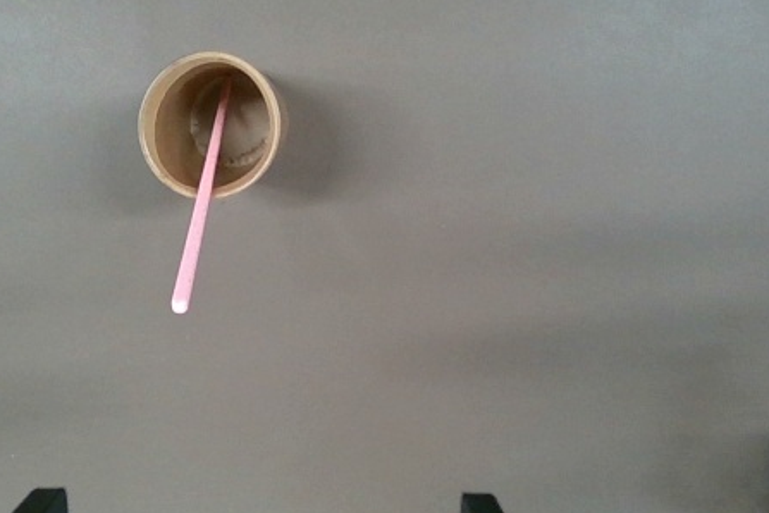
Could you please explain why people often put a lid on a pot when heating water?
A lid traps heat and steam, so the water heats up faster and less energy is used.
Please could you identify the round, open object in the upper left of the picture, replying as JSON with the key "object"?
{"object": "tan cup"}
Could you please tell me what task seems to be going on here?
A gripper seems to be either putting a thin stick into a container or getting ready to take it out.
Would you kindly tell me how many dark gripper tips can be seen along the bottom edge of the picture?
Two gripper tips
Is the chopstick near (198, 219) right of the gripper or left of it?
Left
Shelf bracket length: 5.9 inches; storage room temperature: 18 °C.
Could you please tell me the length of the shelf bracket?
5.9 inches
